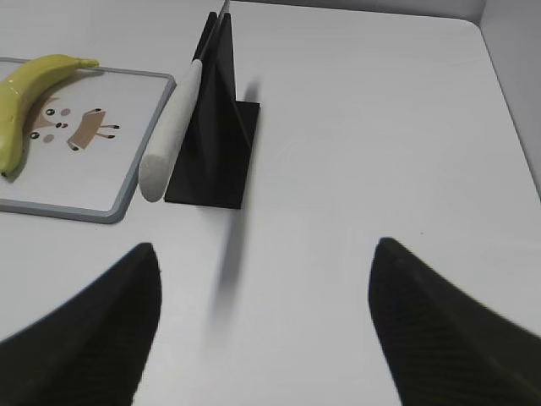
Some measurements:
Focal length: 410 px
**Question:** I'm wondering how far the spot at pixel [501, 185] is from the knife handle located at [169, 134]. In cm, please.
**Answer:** 34.6

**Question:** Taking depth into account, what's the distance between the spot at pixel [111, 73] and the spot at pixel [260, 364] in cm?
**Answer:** 39.4

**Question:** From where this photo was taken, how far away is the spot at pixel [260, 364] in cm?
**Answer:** 32.0

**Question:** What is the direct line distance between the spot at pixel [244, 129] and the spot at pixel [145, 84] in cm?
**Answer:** 16.1

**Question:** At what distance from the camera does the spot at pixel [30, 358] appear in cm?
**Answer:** 6.7

